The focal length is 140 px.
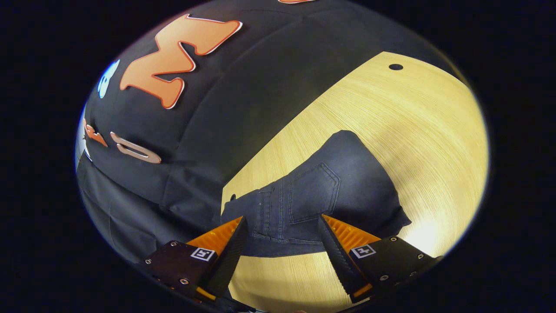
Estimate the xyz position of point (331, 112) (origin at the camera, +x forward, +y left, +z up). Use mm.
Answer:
(338, -141, 146)

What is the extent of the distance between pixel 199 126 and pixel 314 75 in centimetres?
40.6

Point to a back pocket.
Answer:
(315,191)

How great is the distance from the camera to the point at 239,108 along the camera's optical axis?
384 millimetres

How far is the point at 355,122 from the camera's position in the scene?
26.4 cm

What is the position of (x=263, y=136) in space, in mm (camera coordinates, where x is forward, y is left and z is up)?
(491, 56, 97)

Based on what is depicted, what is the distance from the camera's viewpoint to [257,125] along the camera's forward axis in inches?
17.81

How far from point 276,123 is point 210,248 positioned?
1.473ft

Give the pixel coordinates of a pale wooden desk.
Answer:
[412, 130]

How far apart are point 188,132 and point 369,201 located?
1.656 feet

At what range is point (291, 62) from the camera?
0.301 meters

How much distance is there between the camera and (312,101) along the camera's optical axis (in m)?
0.420

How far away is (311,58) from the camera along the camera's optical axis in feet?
0.962

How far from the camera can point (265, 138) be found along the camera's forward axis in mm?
498

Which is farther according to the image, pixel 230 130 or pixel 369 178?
pixel 230 130

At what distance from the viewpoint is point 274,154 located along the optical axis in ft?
1.452

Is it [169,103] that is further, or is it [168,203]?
[168,203]

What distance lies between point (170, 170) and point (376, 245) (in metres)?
0.645

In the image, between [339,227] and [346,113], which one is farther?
[346,113]
